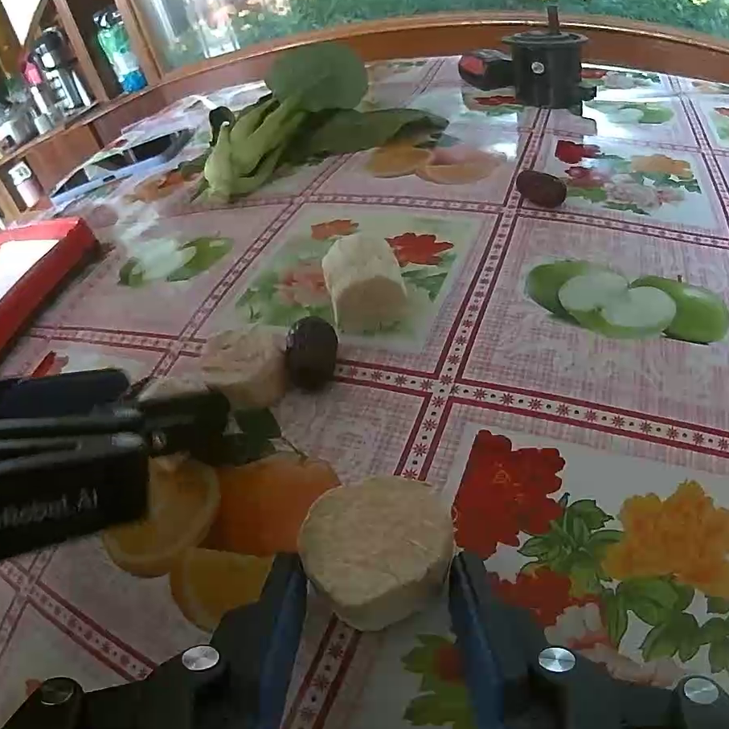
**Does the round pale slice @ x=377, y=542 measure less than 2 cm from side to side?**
No

